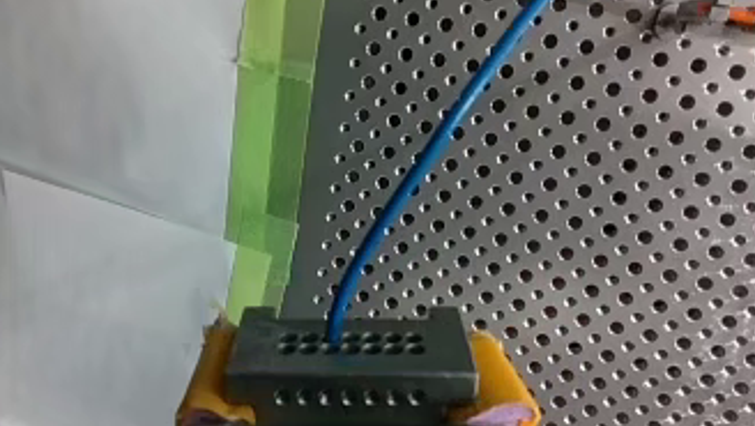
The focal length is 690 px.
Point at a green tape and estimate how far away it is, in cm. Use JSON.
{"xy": [275, 90], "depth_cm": 44.3}
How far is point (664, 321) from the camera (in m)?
0.42
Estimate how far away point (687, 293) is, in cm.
41.8
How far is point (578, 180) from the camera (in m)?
0.41
